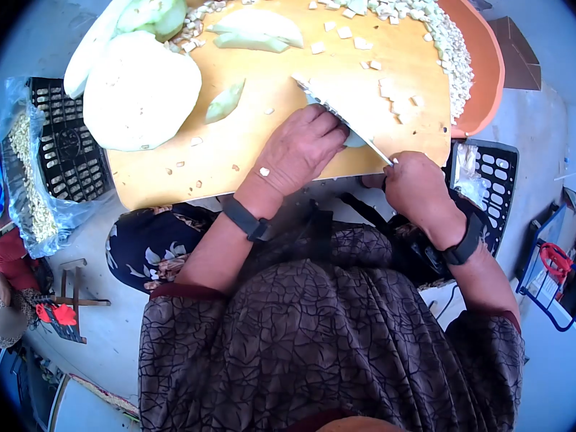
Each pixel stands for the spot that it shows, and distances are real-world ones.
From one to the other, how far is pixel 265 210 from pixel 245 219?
0.089ft

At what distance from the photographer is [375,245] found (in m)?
0.33

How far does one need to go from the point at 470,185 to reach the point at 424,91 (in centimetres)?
49.2

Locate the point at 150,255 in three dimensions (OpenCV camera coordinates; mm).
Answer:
(-176, 49, 239)

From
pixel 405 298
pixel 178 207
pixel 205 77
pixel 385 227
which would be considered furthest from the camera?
pixel 385 227

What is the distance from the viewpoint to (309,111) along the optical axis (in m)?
0.24

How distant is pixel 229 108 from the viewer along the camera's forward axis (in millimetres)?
260

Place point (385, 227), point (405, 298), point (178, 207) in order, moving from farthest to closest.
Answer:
point (385, 227) → point (178, 207) → point (405, 298)

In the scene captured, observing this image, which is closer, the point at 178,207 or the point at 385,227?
the point at 178,207

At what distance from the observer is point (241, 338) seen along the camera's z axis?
179 mm

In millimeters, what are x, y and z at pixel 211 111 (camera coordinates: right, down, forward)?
(-98, -130, 244)

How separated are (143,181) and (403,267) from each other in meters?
0.46

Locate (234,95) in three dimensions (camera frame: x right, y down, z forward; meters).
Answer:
(-0.071, -0.155, 0.249)

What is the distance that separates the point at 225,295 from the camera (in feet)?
0.85

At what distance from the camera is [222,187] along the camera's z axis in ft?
1.05

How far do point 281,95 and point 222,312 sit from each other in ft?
0.94

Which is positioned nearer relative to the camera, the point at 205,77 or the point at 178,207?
the point at 205,77

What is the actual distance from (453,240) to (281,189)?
8.40 inches

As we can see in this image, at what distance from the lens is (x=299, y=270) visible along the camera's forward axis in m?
0.25

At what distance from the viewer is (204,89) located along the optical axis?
10.25 inches

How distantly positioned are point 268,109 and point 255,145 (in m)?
0.06

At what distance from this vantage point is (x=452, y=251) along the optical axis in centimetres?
19.0
